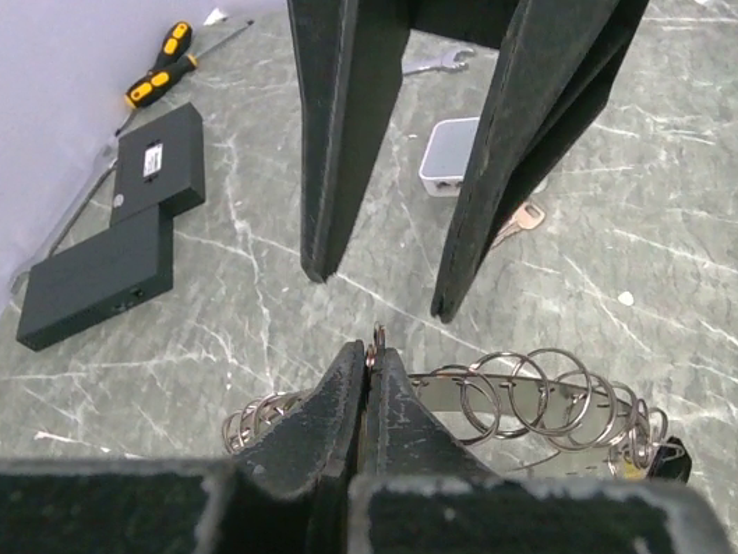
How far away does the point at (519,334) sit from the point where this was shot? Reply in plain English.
40.9 cm from the camera.
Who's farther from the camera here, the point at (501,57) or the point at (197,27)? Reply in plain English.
The point at (197,27) is further away.
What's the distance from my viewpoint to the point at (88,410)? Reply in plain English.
The point at (88,410) sits about 53.1 cm away.
